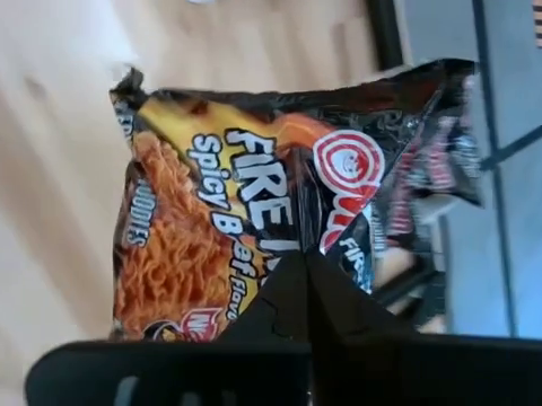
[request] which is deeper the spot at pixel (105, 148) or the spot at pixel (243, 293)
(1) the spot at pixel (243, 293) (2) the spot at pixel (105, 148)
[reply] 2
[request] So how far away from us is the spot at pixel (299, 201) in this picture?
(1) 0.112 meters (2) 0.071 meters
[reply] 1
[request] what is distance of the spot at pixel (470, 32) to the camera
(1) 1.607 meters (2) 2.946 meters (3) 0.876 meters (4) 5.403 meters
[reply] 1
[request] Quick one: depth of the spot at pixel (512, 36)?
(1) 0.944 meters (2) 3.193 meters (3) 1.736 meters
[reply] 3
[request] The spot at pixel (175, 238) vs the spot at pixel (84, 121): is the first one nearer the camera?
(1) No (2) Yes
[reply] 2
